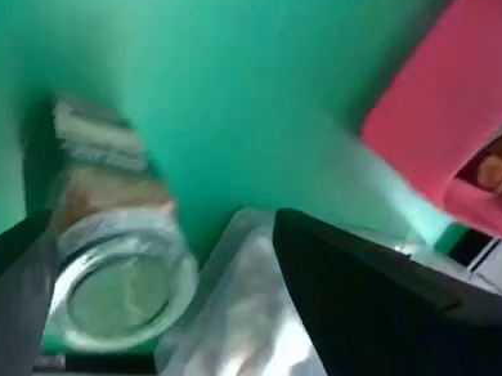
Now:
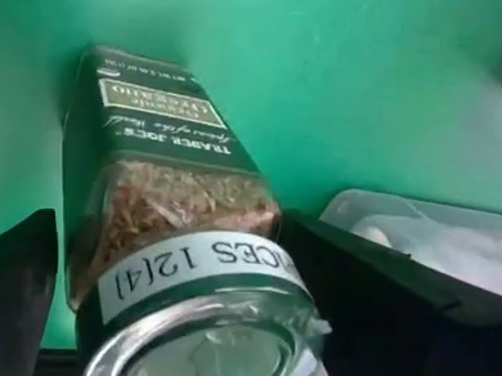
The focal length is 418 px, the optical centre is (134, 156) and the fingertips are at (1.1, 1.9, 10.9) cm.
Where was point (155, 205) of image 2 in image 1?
[93, 197]
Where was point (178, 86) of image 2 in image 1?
[110, 125]
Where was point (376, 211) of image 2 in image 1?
[262, 224]
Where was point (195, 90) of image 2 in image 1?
[121, 128]
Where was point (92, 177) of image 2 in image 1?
[49, 183]
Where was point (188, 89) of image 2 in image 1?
[117, 127]
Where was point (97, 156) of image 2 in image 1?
[53, 168]
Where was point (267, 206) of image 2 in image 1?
[168, 201]
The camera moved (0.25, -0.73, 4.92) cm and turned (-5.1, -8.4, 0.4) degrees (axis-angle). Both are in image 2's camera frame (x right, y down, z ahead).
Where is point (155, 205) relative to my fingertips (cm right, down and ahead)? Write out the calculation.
Same point in image 1: (93, 197)
Lens distortion: small
Without the rotation = (93, 197) rotated by (5.1, 8.4, -0.4) degrees = (155, 160)
Parallax in y = 160 - 205 = -45 px
Pixels from centre = 160 - 156 = 4 px
Depth = (focal length * move down - pixels from centre * move ahead) / parallax = (418 * (-0.73) - 4 * 4.92) / (-45) = (-305.14 - 19.68) / (-45) = -324.82 / (-45) = 7.2 cm
Right of the camera = (x - centre x) * depth / focal length = (155 - 134) * 7.2 / 418 = 0.4 cm
Down from the camera = (y - centre y) * depth / focal length = (205 - 156) * 7.2 / 418 = 0.8 cm
From the fingertips = (right, down, depth) - fingertips = (0.4, 0.8, 7.2) - (1.1, 1.9, 10.9) = (-0.7, -1.1, -3.7) cm
Between the fingers? no
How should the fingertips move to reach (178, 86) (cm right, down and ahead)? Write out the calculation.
Same point in image 1: (110, 125)
Lens distortion: small
Without the rotation = (110, 125) rotated by (5.1, 8.4, -0.4) degrees = (171, 87)
Parallax in x = 171 - 178 = -7 px, too small to triangulate
Estimated depth ≈ 13.4 cm
Right of the camera = (x - centre x) * depth / focal length = (178 - 134) * 13.4 / 418 = 1.4 cm
Down from the camera = (y - centre y) * depth / focal length = (86 - 156) * 13.4 / 418 = -2.2 cm
From the fingertips = (right, down, depth) - fingertips = (1.4, -2.2, 13.4) - (1.1, 1.9, 10.9) = (0.3, -4.1, 2.5) cm
Between the fingers? no
